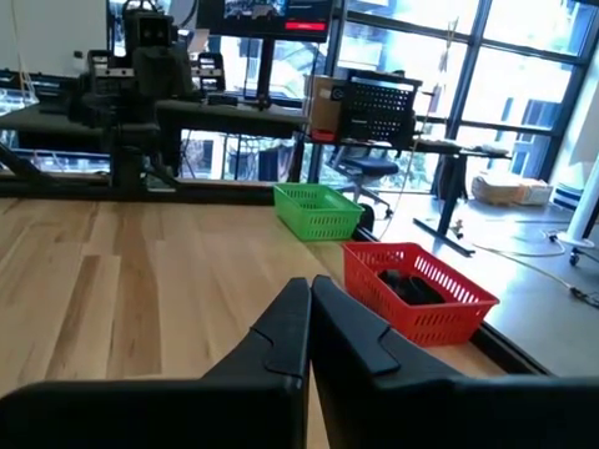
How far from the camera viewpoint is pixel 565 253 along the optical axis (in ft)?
11.187

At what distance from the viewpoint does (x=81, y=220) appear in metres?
0.596

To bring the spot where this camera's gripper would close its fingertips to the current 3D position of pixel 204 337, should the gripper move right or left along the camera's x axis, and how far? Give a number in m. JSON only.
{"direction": "left", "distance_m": 0.095}

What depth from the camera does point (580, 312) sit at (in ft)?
8.043

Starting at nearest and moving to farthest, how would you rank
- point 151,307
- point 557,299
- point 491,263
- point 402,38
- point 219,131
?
point 151,307
point 219,131
point 557,299
point 491,263
point 402,38

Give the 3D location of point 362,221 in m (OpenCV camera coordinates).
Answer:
(0.111, -0.006, 0.735)

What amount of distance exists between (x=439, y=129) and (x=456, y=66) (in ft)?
2.016

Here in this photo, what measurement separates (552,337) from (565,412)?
2.498 meters

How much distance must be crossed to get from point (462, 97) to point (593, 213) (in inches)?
62.91

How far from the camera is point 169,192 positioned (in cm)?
72.8

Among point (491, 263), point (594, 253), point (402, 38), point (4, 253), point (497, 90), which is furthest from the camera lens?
point (497, 90)

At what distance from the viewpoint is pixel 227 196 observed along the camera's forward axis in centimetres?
77.1

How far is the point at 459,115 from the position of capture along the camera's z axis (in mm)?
4245

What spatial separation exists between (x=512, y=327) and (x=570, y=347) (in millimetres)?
260

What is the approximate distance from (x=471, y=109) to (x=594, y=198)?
1.475m

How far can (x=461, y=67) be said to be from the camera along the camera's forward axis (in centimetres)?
412.6

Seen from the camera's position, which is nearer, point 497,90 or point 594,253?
point 594,253

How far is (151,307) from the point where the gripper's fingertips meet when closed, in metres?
0.346

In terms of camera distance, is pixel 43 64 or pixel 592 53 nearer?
pixel 43 64

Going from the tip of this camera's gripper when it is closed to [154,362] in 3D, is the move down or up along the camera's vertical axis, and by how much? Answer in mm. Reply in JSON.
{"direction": "down", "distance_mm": 99}

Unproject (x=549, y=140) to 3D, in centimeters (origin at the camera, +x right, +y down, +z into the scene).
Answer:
(286.8, -96.9, 480.8)

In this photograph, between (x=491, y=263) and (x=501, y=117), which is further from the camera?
(x=501, y=117)

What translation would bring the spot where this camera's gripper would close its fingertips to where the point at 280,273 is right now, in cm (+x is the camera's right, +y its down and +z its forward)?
(-3.0, 4.5, 41.6)

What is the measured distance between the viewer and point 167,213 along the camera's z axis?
67.4 centimetres

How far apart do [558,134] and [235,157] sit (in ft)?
12.414

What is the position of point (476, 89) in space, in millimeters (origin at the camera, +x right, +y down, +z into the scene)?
(1825, -1406, 4303)

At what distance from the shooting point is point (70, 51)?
2639mm
